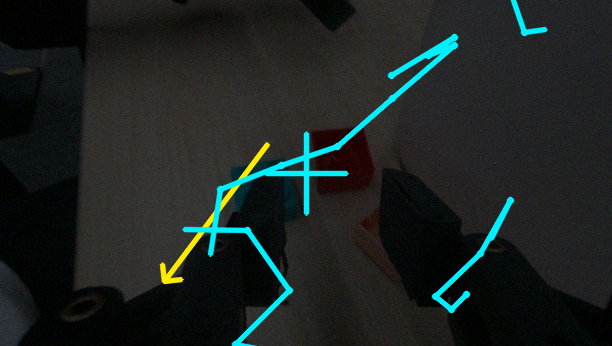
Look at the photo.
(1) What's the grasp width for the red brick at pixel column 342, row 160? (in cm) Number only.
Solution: 3.1
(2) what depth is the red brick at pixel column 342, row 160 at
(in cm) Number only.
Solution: 17.5
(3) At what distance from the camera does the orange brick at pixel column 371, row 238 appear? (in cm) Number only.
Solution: 14.9
